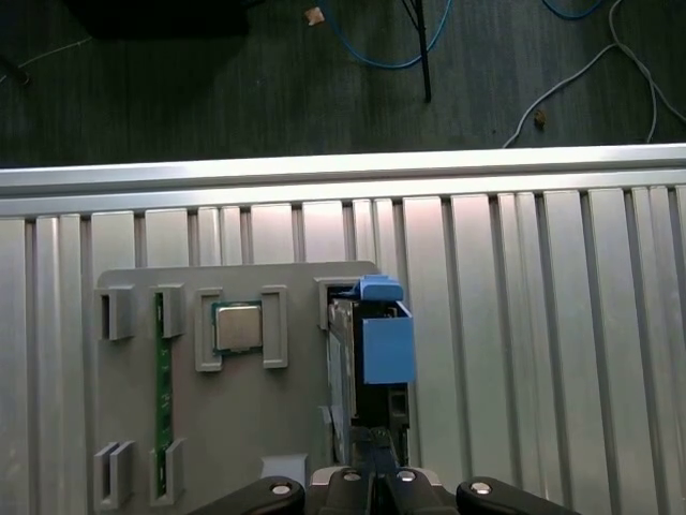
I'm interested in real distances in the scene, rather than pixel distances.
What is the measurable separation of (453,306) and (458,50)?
1.133 metres

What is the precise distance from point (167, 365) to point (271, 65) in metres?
1.085

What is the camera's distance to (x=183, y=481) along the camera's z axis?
0.954 feet

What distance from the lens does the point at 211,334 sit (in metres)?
0.297

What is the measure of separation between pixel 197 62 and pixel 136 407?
112.0cm

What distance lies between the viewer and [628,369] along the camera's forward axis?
0.337 m

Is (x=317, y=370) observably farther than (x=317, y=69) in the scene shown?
No

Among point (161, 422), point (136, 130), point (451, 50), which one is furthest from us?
point (451, 50)

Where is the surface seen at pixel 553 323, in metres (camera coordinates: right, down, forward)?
(0.168, 0.049, 0.337)

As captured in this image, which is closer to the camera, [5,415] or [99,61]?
[5,415]

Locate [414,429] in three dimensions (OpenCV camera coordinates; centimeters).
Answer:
(5.4, 12.6, 31.9)

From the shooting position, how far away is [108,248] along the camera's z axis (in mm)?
309

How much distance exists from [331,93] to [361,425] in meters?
1.151

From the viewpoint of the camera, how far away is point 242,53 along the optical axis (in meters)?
1.178

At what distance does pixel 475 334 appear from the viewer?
1.082ft

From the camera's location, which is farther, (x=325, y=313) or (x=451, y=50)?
(x=451, y=50)

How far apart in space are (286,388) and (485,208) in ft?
0.680

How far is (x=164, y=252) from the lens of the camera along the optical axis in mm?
312

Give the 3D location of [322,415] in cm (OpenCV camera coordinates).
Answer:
(-1.6, 11.1, 30.8)

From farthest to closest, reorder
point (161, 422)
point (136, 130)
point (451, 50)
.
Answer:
1. point (451, 50)
2. point (136, 130)
3. point (161, 422)

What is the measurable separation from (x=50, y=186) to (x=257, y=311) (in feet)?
0.592

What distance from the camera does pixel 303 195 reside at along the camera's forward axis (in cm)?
32.5

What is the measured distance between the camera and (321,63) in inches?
46.87
